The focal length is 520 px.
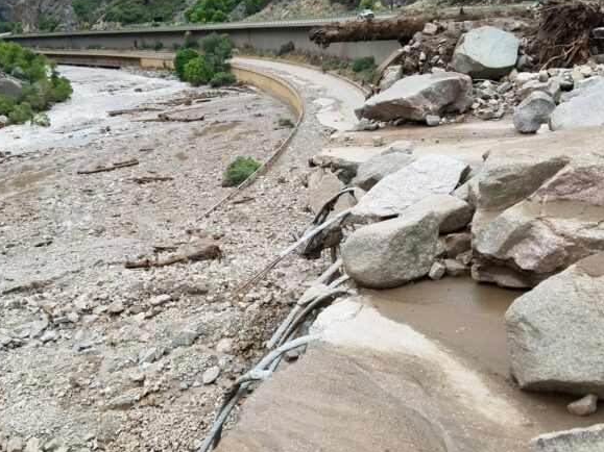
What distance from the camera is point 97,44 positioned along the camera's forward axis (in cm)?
6947

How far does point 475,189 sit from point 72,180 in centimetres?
1351

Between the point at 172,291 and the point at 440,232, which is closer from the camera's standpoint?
the point at 440,232

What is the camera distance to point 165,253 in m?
9.01

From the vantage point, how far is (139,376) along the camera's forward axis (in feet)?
19.0

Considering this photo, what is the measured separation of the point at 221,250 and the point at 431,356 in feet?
18.0

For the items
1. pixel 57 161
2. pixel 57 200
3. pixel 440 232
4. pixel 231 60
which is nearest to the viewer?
pixel 440 232

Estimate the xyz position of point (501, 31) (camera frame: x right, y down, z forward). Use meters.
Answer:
(4.51, -4.43, 12.09)

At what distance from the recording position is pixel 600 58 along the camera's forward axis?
10854 mm

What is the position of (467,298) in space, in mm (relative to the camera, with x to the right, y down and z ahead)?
(1396, 613, 4495)

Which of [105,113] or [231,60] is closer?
[105,113]

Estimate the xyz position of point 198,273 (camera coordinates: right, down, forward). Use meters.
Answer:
(-1.60, 0.73, 7.97)

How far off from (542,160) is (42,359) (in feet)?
19.9

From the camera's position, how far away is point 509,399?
10.7 ft

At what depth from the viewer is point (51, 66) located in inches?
1686

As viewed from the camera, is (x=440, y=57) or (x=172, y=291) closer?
(x=172, y=291)

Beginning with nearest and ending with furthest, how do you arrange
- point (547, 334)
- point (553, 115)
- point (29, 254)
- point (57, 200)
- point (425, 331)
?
point (547, 334) → point (425, 331) → point (553, 115) → point (29, 254) → point (57, 200)

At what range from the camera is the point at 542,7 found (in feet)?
39.9

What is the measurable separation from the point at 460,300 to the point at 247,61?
1426 inches

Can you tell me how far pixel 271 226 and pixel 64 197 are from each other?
722cm

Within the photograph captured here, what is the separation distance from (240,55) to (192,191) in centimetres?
3255

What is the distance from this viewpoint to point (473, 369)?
3.60 meters

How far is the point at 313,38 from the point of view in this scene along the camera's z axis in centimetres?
2095
